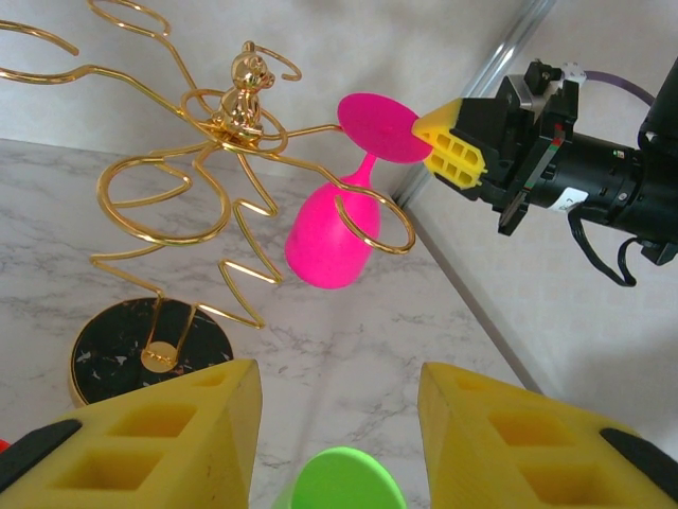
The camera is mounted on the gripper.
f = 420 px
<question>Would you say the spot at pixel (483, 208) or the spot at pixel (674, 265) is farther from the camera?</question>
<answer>The spot at pixel (483, 208).</answer>
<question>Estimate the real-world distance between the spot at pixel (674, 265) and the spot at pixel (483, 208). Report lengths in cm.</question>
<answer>32.4 cm.</answer>
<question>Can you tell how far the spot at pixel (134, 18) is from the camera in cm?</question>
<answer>50.2 cm.</answer>
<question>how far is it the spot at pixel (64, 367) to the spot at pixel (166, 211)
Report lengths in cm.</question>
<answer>26.5 cm.</answer>
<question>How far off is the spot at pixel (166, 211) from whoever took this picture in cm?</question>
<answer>59.1 cm.</answer>
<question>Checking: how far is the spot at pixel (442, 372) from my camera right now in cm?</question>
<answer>8.3 cm.</answer>
